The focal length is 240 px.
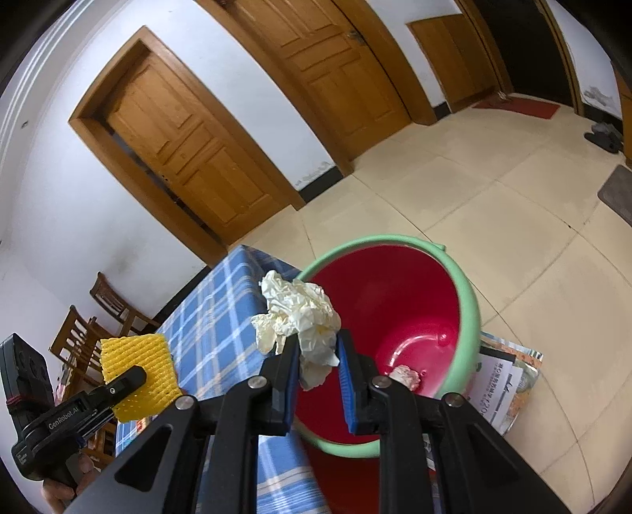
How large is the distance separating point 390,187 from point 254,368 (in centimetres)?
135.1

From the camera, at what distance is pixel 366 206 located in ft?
4.412

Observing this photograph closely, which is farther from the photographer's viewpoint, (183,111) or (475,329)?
(183,111)

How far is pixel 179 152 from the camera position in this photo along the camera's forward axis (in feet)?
5.211

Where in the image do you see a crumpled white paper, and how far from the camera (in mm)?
(300, 312), 105 mm

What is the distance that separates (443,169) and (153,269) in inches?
94.42

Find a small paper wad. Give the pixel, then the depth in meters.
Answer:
[404,375], 0.356 meters

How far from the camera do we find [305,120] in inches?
56.62

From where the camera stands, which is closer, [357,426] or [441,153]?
[357,426]

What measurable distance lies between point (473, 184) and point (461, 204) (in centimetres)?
16.8

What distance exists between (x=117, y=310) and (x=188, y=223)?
1293 mm

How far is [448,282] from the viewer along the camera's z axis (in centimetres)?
24.4

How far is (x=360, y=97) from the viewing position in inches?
62.05

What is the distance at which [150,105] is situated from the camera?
1.241m

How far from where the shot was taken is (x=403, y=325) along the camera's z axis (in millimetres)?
422

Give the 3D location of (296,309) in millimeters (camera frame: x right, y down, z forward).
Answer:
(-9, 16, 107)

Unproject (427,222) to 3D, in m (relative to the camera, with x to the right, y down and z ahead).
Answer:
(0.499, -0.236, 0.997)

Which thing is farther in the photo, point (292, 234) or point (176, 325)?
point (292, 234)

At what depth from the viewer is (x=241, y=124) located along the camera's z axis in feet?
4.462
